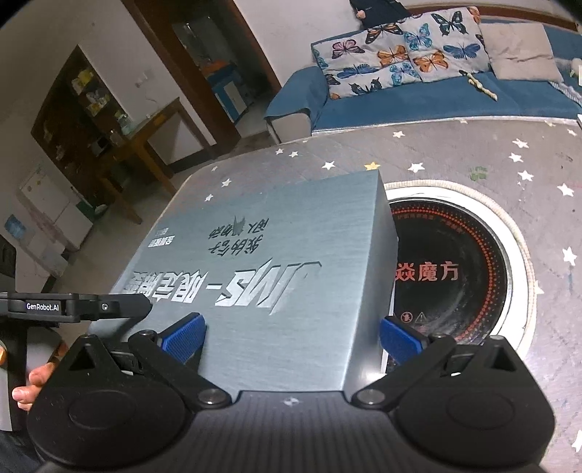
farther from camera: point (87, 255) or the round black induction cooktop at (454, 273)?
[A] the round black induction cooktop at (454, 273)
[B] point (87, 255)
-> B
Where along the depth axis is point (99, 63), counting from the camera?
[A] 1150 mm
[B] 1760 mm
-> B
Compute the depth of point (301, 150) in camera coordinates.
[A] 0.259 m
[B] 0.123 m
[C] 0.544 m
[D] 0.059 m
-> C
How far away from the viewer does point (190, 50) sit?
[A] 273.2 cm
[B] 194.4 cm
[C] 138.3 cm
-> A
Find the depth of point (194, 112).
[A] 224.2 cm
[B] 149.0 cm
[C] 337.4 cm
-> A
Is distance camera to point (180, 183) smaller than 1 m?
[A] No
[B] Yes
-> A
